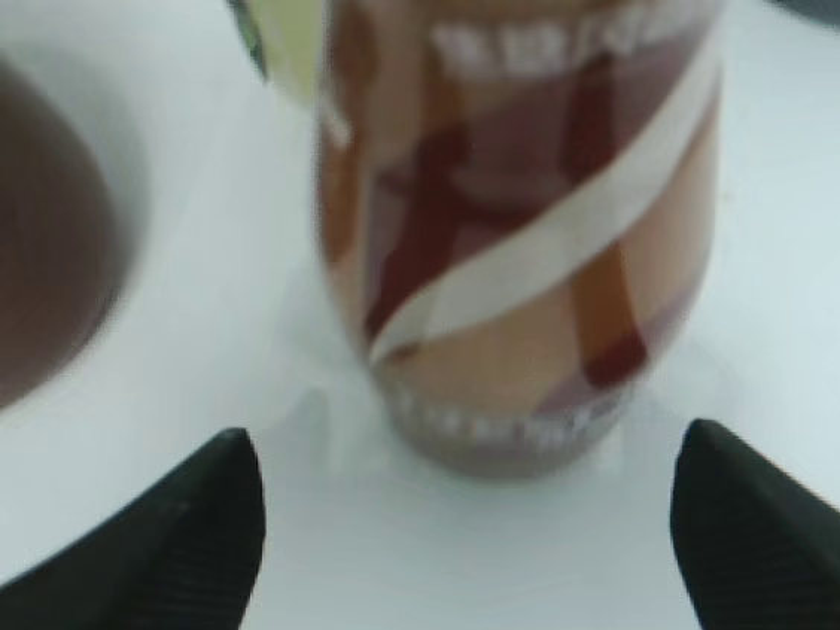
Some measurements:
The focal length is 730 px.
**The distance from the gripper fingertips to the bottle near (517, 152) is what?**
Approx. 7.4 cm

